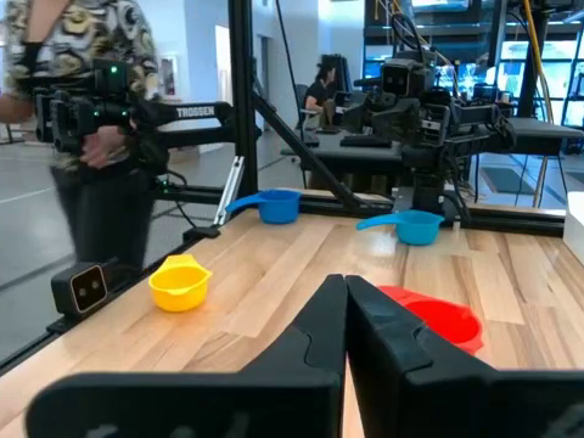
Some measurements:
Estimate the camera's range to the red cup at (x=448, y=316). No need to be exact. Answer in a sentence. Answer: The red cup at (x=448, y=316) lies at roughly 0.38 m from the camera.
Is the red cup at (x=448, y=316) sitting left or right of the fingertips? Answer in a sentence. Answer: In this image, the red cup at (x=448, y=316) sits on the gripper's right.
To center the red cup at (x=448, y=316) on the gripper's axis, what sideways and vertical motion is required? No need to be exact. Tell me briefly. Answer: Go 0.12 m to the right and 0.17 m down.
